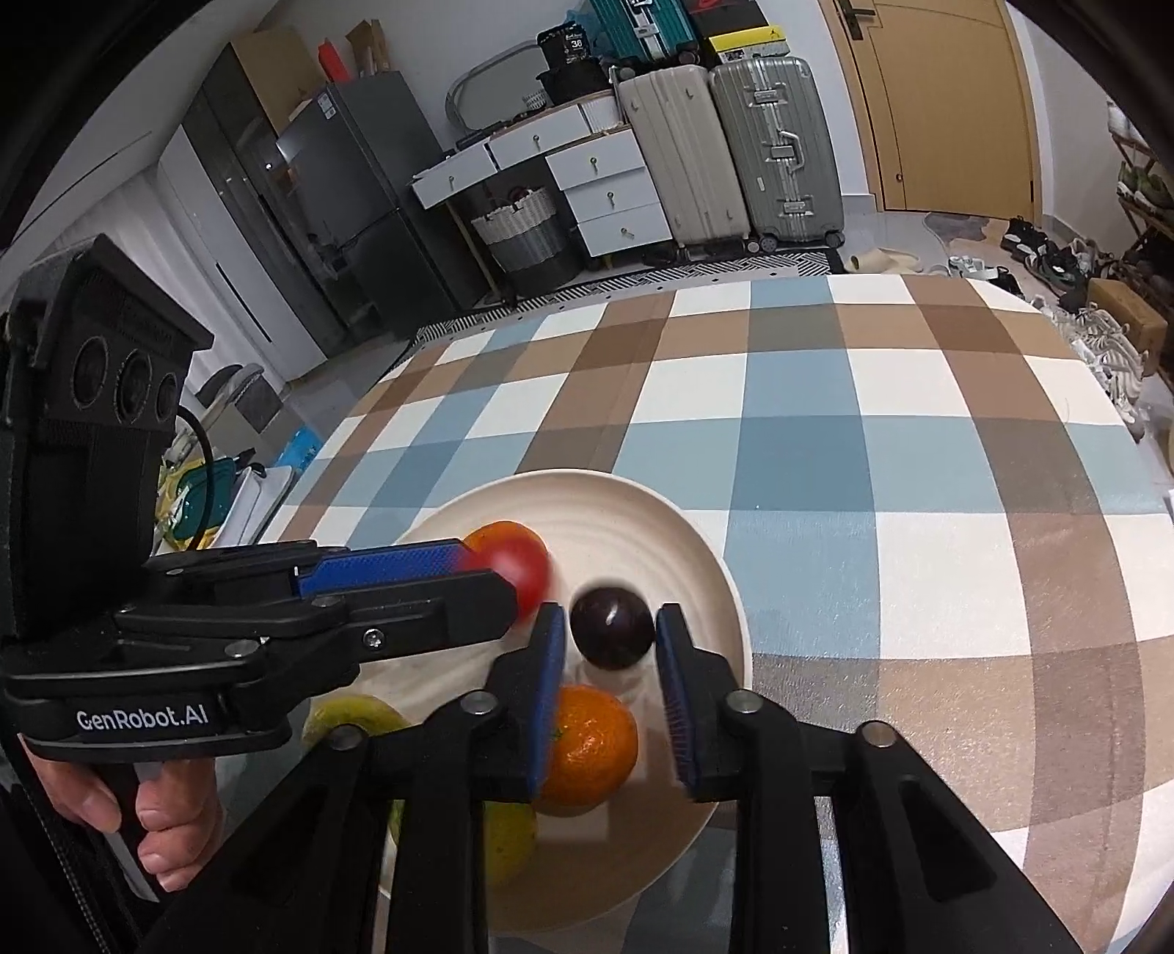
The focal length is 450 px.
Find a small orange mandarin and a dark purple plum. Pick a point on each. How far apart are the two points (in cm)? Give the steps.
Small orange mandarin: pixel (591, 742), depth ≈ 11.8 cm
Dark purple plum: pixel (610, 624), depth ≈ 12.3 cm
Gap in the image plane ≈ 3.6 cm
Depth gap = 12.3 - 11.8 = 0.5 cm
Distance = √(gap in the image plane² + depth gap²) = √(3.6² + 0.5²) = 3.6 cm
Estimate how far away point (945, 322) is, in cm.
22.6
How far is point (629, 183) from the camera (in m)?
1.301
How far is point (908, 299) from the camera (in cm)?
25.3
